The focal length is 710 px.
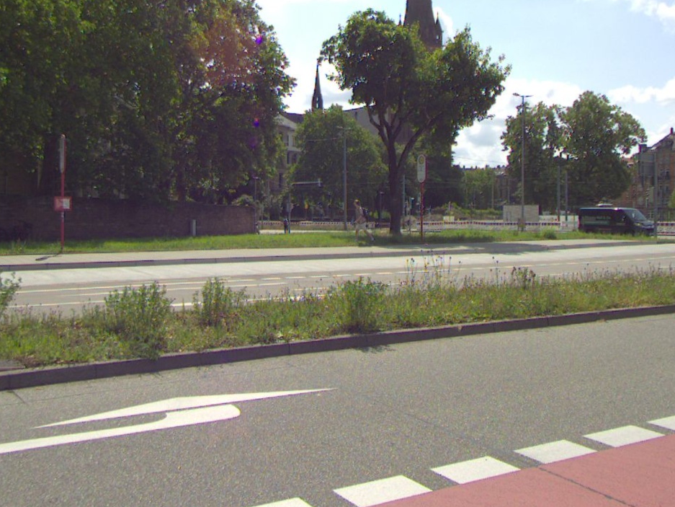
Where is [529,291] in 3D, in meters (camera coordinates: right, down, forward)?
(2.59, 0.48, 10.15)

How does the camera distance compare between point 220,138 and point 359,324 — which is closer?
point 359,324

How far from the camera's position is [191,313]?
8081 millimetres

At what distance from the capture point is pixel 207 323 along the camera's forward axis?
7531 millimetres

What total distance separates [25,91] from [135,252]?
11.2 metres

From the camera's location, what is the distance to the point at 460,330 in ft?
28.0

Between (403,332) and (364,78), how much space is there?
1111 inches

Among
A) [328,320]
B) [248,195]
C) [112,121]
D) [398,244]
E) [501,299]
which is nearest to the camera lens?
[328,320]

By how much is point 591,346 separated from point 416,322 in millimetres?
1810

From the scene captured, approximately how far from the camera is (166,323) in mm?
7684

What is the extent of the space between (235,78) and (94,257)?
28599 millimetres

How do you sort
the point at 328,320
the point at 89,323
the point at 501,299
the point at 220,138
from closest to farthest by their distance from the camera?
1. the point at 89,323
2. the point at 328,320
3. the point at 501,299
4. the point at 220,138

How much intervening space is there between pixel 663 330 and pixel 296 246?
16.0 metres

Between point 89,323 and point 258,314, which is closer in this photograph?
point 89,323

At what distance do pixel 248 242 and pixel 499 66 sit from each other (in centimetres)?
1661

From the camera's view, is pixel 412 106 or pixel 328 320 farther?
pixel 412 106

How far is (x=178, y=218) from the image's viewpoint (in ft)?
156

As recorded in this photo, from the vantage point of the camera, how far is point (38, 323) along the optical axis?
22.7 ft

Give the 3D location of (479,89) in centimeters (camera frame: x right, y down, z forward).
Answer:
(662, -749, 3433)

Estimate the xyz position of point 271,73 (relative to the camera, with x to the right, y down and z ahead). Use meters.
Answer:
(-4.41, -11.37, 45.91)

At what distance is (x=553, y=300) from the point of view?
1030 cm

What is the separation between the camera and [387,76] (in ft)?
113

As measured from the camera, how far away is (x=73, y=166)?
3560 centimetres
